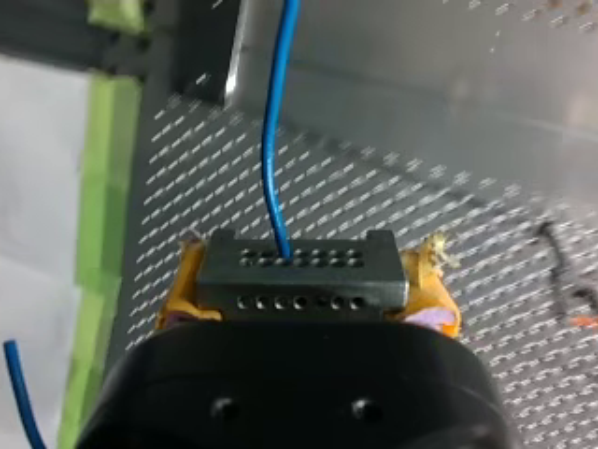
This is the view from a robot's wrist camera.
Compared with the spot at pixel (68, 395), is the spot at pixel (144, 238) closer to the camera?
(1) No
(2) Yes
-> (2)
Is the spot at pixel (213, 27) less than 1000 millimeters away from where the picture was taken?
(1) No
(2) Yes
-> (2)
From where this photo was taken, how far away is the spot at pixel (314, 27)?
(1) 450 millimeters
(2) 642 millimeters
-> (1)
